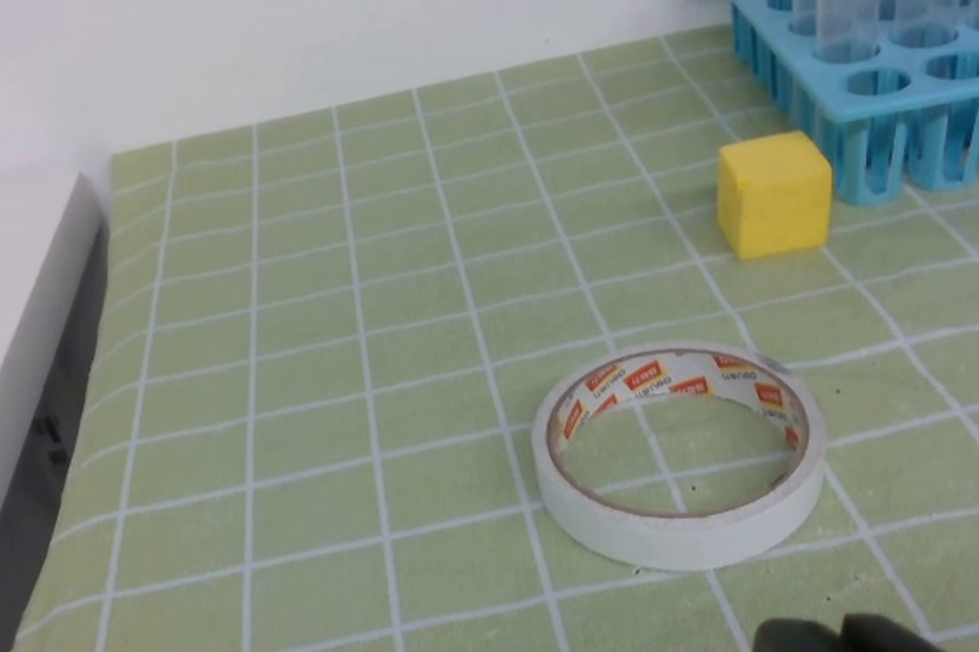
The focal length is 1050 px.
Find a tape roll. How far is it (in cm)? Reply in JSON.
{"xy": [691, 368], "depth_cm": 39.3}
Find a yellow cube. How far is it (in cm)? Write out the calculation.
Pixel: (773, 177)
Edge pixels: (717, 204), (831, 185)
Size in pixels = √((831 − 717)² + (204 − 185)²) = 116 px
Real size ≈ 4.9 cm
Depth = focal length × real size ÷ size in pixels = 1050 × 4.9 ÷ 116 = 44.4 cm
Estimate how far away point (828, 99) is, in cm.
45.0
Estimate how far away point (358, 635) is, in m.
0.340
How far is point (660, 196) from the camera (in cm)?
51.9
